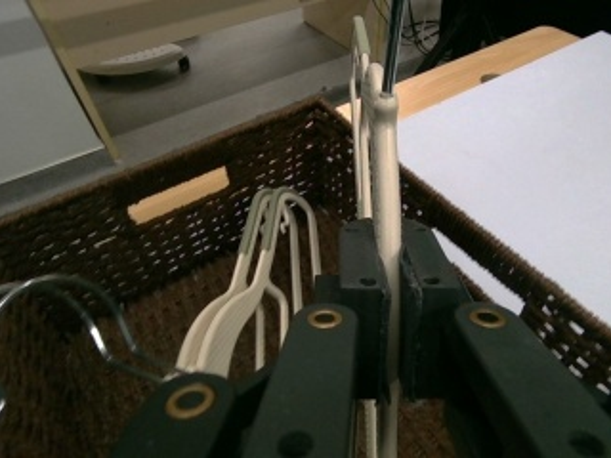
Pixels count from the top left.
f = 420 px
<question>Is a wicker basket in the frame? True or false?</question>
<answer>True.</answer>
